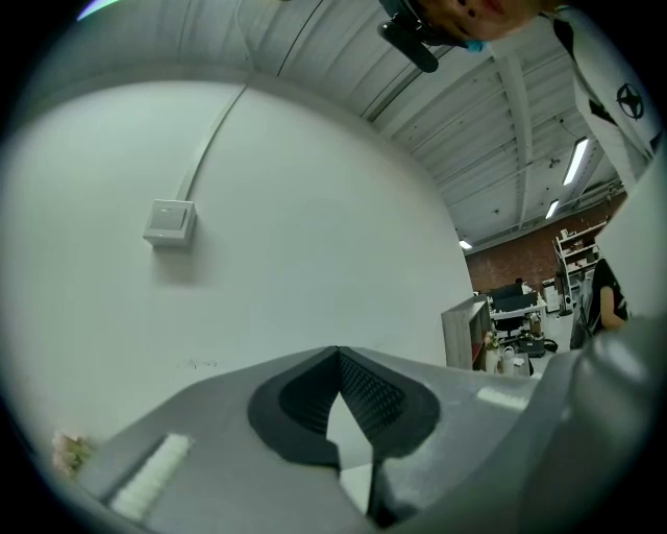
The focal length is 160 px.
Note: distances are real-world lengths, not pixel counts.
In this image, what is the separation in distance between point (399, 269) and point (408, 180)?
0.786 m

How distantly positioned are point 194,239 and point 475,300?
172.9cm

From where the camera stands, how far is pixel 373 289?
482 millimetres

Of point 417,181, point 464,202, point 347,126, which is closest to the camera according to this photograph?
point 347,126

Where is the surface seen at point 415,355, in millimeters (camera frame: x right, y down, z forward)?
(299, 326, 518)

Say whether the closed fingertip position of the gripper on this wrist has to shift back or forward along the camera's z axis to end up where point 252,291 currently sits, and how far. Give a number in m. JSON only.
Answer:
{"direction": "forward", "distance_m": 0.185}

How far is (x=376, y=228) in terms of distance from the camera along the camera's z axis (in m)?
0.581

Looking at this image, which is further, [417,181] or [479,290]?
[479,290]

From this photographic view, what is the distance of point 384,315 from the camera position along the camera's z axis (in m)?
0.479

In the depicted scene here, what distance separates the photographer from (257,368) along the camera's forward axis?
6.8 centimetres

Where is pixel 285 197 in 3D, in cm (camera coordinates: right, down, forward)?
(-13.9, -19.4, 39.5)

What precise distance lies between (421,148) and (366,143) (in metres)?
1.001

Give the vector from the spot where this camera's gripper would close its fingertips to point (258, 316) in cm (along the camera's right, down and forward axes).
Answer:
(-16.2, 4.1, 17.9)

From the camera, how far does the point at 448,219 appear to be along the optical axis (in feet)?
4.482

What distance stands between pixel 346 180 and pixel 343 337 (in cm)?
54.9

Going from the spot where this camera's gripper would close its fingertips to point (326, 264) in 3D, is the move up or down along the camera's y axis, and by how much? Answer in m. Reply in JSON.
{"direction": "up", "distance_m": 0.066}

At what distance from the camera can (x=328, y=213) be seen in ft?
1.529

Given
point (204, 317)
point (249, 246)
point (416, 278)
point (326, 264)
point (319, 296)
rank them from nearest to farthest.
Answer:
point (204, 317) < point (249, 246) < point (319, 296) < point (326, 264) < point (416, 278)

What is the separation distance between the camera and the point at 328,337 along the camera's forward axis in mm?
358

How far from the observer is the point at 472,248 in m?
4.237

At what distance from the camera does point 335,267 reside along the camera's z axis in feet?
1.392

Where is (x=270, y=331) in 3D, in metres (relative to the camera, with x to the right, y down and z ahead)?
(-0.133, 0.126, 0.293)

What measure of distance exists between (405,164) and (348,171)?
0.873m

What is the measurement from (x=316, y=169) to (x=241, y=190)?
276mm

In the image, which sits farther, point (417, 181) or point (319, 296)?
point (417, 181)

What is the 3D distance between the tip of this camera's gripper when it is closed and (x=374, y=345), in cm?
37.3

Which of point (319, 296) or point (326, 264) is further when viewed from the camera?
point (326, 264)
